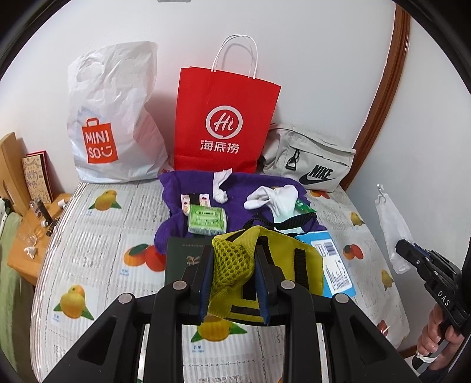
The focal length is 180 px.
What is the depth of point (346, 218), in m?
0.503
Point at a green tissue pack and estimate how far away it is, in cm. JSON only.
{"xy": [205, 221], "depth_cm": 33.2}
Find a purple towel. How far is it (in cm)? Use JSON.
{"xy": [239, 185], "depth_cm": 46.9}
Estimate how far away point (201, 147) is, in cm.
42.7
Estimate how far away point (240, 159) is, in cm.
46.2
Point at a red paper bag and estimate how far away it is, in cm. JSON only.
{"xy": [224, 110], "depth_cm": 36.6}
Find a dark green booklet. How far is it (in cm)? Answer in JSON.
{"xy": [184, 252], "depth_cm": 24.7}
